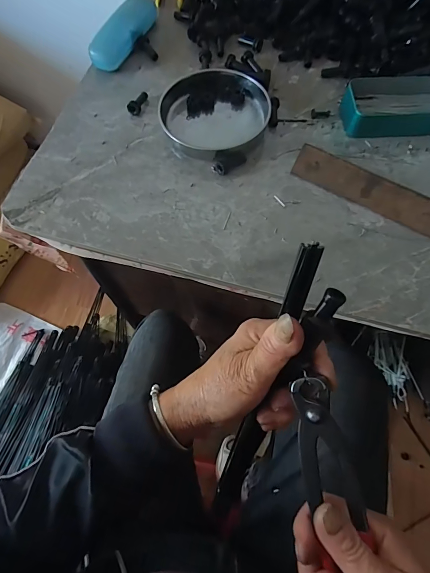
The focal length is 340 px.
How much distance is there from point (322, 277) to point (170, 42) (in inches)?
17.76

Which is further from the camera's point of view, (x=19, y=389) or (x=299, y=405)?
(x=19, y=389)

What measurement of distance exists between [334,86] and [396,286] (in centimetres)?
31.3

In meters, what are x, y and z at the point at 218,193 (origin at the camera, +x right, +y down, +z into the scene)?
(0.005, -0.113, 0.411)

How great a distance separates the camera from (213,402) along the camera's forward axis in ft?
0.828

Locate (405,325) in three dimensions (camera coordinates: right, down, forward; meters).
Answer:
(0.191, 0.039, 0.355)

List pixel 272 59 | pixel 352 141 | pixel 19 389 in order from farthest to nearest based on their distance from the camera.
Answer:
pixel 19 389 → pixel 272 59 → pixel 352 141

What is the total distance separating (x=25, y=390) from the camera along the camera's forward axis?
3.275ft

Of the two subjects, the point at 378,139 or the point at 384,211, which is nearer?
the point at 384,211

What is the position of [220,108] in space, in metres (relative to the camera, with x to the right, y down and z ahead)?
(0.008, -0.253, 0.474)

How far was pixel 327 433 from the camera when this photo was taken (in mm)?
241

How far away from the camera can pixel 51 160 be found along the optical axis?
0.427m

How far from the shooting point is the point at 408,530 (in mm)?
989

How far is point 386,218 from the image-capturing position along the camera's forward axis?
40.3 centimetres

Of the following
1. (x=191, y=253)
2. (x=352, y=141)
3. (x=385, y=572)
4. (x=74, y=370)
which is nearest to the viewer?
(x=385, y=572)

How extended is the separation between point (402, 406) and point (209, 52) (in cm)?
107.4

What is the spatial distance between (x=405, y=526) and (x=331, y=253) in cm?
100.7

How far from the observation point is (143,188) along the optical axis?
0.412 metres

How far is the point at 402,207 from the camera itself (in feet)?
1.284

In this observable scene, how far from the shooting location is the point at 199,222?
1.295 ft

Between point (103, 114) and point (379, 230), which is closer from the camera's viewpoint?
point (379, 230)

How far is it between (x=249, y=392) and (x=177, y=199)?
25.4 cm

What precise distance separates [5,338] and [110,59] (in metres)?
0.990
